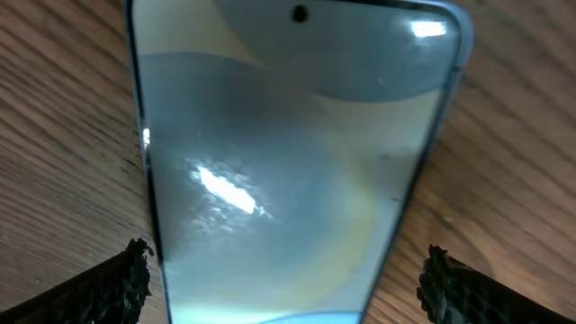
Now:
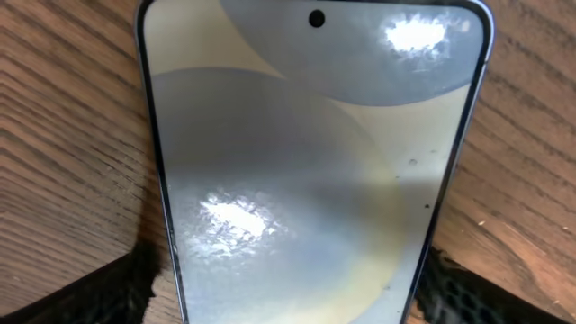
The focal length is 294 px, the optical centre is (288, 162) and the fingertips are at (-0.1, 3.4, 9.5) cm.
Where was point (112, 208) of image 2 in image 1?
[99, 178]
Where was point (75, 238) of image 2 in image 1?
[62, 203]
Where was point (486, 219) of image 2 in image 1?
[454, 217]
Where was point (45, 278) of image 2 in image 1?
[34, 239]
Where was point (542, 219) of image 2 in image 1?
[505, 220]
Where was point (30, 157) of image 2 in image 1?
[20, 124]
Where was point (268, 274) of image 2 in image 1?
[241, 249]
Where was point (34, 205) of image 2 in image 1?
[24, 170]
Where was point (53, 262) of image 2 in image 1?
[42, 225]
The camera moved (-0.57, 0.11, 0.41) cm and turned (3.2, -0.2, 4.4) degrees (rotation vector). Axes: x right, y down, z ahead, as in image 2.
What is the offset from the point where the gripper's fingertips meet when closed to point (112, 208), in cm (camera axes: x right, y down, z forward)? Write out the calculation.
Same point in image 1: (99, 178)
Lens distortion: small
Corrected for the turn = (99, 178) rotated by (-3.2, 0.2, -4.4) degrees = (102, 209)
Shift in x = 102 - 112 = -10 px
Pixels from centre = 102 - 288 = -186 px
Depth = (focal length * move right - pixels from centre * move ahead) / shift = (294 * (-0.57) - (-186) * 0.41) / (-10) = (-167.58 - (-76.26)) / (-10) = -91.32 / (-10) = 9.1 cm
Right of the camera = (x - centre x) * depth / focal length = (112 - 288) * 9.1 / 294 = -5.4 cm
Down from the camera = (y - centre y) * depth / focal length = (208 - 162) * 9.1 / 294 = 1.4 cm
Offset = (right, down, depth) - fingertips = (-5.4, 1.4, 9.1) - (-0.1, 3.4, 9.5) = (-5.3, -2.0, -0.4) cm
Between the fingers? no
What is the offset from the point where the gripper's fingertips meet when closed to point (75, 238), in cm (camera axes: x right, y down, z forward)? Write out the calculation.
Same point in image 1: (62, 203)
Lens distortion: small
Corrected for the turn = (62, 203) rotated by (-3.2, 0.2, -4.4) degrees = (66, 237)
Shift in x = 66 - 75 = -9 px, too small to triangulate
Depth by eye: about 9.1 cm
Right of the camera = (x - centre x) * depth / focal length = (75 - 288) * 9.1 / 294 = -6.6 cm
Down from the camera = (y - centre y) * depth / focal length = (238 - 162) * 9.1 / 294 = 2.4 cm
Offset = (right, down, depth) - fingertips = (-6.6, 2.4, 9.1) - (-0.1, 3.4, 9.5) = (-6.5, -1.0, -0.4) cm
Between the fingers? no
